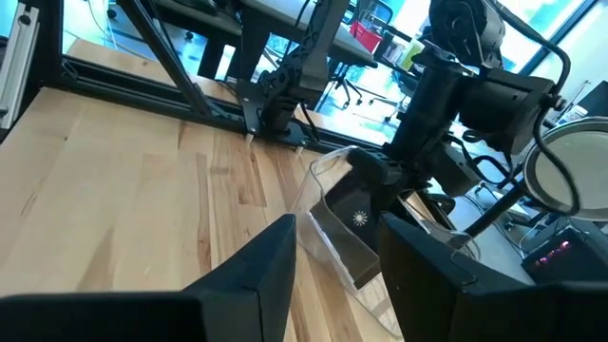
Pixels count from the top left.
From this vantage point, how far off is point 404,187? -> Looks like 38.6 cm.
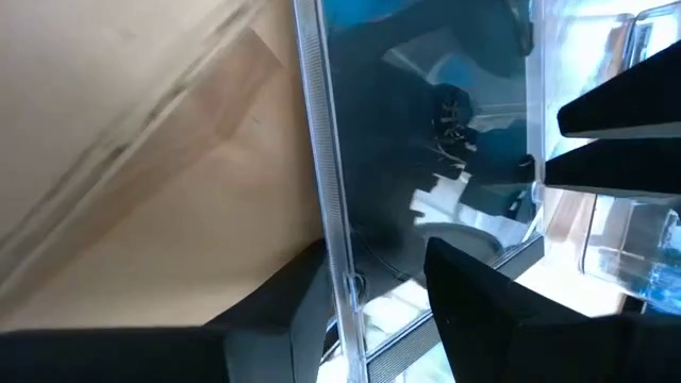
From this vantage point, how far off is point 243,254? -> Looks like 9.5 cm.
